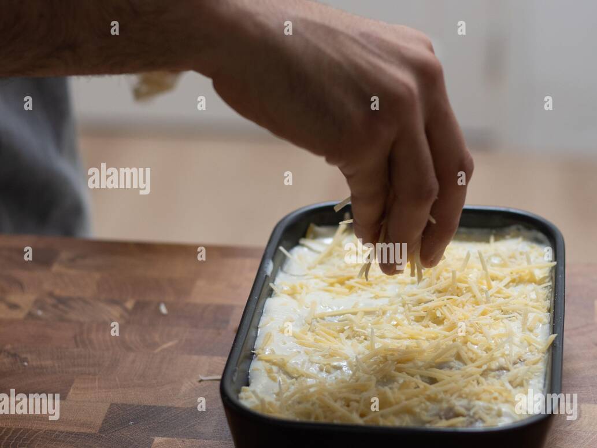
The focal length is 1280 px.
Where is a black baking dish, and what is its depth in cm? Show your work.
Position in the image: (382, 445)
Opposite edges: (229, 418), (560, 392)
Size in pixels = √((560 - 229)² + (418 - 392)²) = 332 px
True size ≈ 15.5 cm
Distance from the camera = focal length · true size / size in pixels = 1280 · 15.5 / 332 = 59.8 cm
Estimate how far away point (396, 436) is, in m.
0.580
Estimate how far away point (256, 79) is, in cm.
58.4
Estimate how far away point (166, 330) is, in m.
0.747
